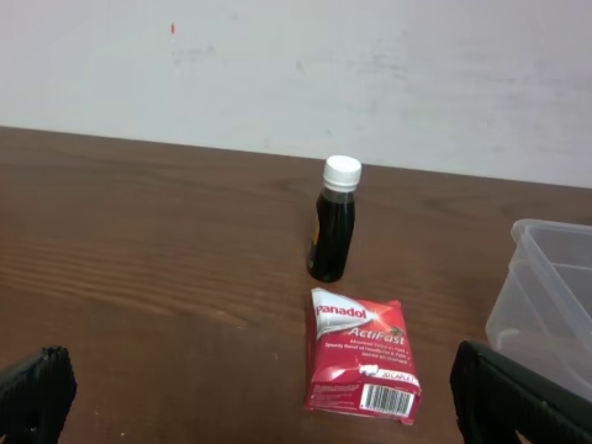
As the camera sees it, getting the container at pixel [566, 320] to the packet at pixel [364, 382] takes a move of 10.6 cm to the left, 4.6 cm down and 2.8 cm forward.
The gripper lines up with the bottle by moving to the right.
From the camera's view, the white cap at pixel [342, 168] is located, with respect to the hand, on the right.
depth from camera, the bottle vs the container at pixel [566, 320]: farther
